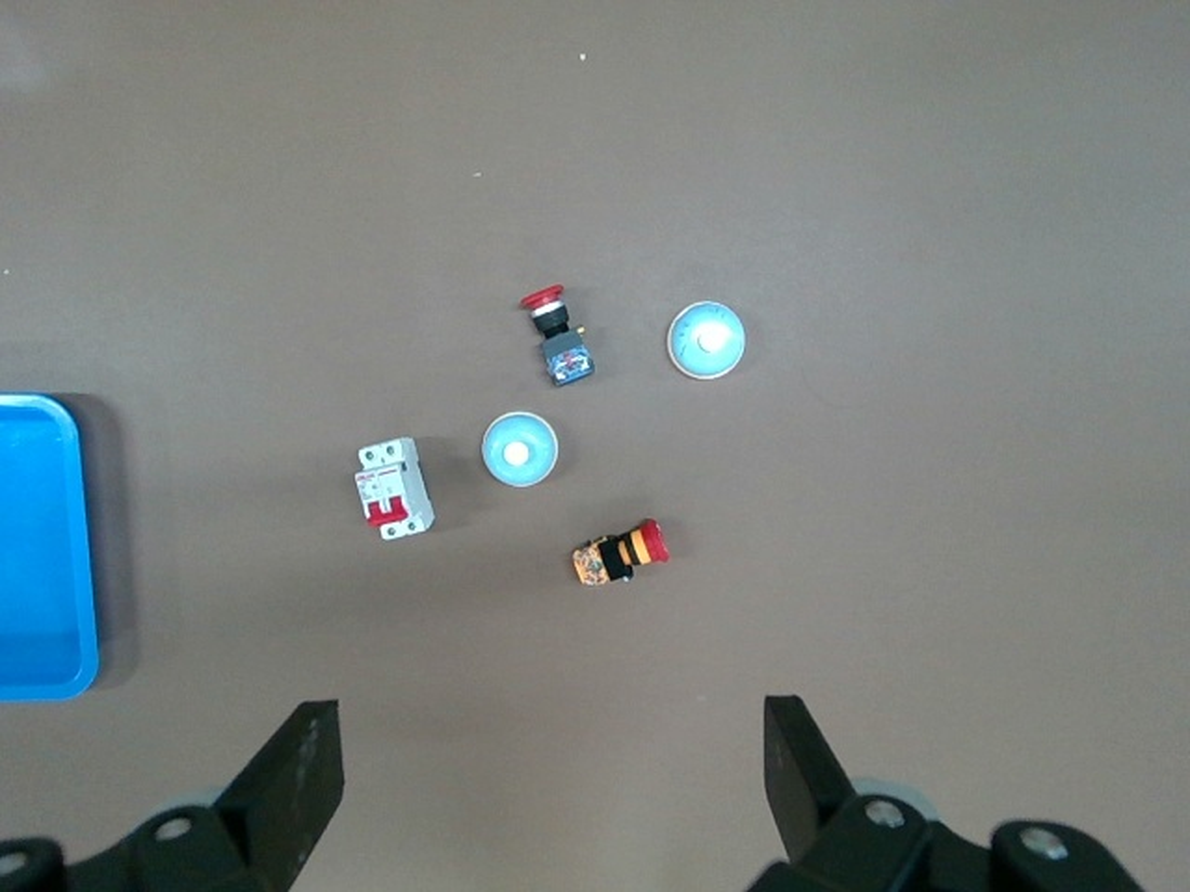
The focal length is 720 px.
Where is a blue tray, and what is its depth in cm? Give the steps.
Position in the image: (47, 595)
Edges: (49, 398), (49, 699)
Size in pixels = 699 − 398 = 301 px
Real size ≈ 25.8 cm
Distance = focal length × real size ÷ size in pixels = 720 × 25.8 ÷ 301 = 61.7 cm
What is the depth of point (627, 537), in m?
0.608
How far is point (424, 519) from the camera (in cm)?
59.1
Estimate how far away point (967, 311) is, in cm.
60.9
